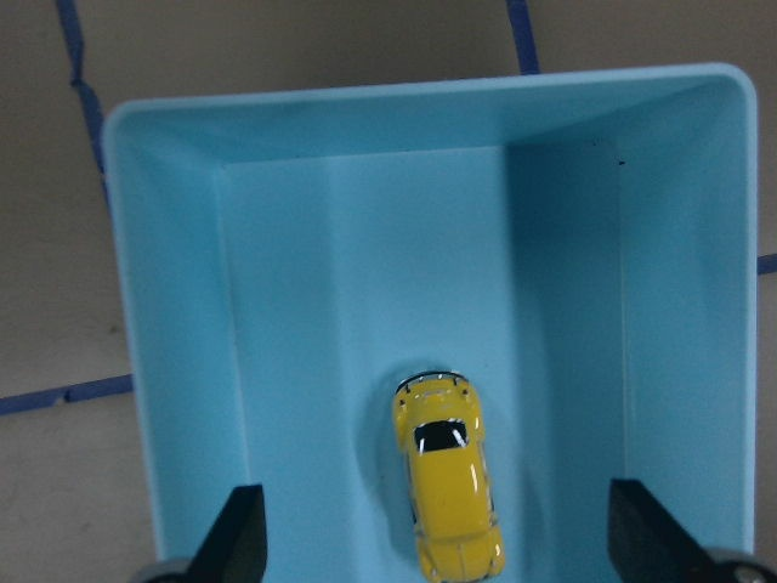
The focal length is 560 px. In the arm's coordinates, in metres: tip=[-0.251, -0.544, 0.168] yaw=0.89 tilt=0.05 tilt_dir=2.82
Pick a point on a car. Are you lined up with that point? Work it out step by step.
Car: at (438, 418)
Going straight down, the gripper lands at: (419, 390)
Error right in the picture ≈ 0.009 m
Error up in the picture ≈ -0.012 m
Picture right, in the arm's axes = (cos(yaw), sin(yaw)) = (cos(0.89), sin(0.89)) = (0.629, 0.777)
Picture up, in the arm's axes = (-sin(yaw), cos(yaw)) = (-0.777, 0.629)
Move = error right · picture right + error up · picture up = 0.009 · (0.629, 0.777) + (-0.012) · (-0.777, 0.629) = (0.015, -0.001) m
New position = tip + move = (-0.251, -0.544) + (0.015, -0.001) = (-0.236, -0.545) m
Length of the move = √(0.015² + (-0.001)²) = 0.015 m
Lined up (within 0.02 m)? 0.015 < 0.02, so yes
